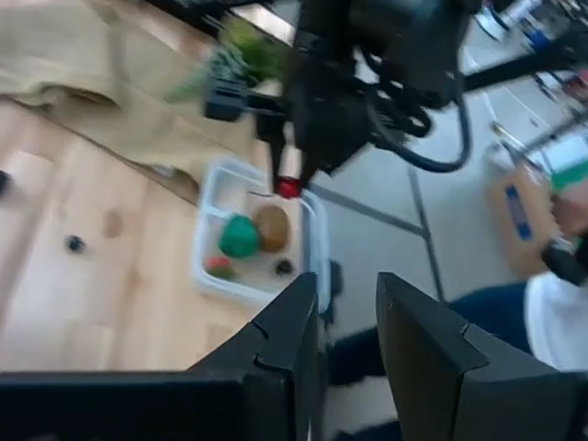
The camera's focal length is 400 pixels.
Of pixel (393,184) and pixel (82,54), which has the smaller depth?
a) pixel (82,54) b) pixel (393,184)
a
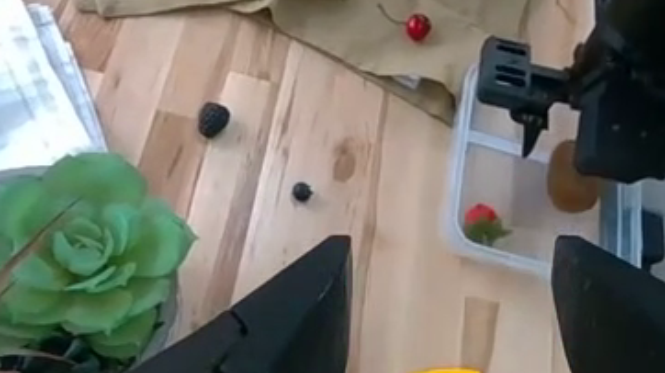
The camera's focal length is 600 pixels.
Of pixel (127,267) and pixel (221,204), which has the smaller depth?
a) pixel (127,267) b) pixel (221,204)
a
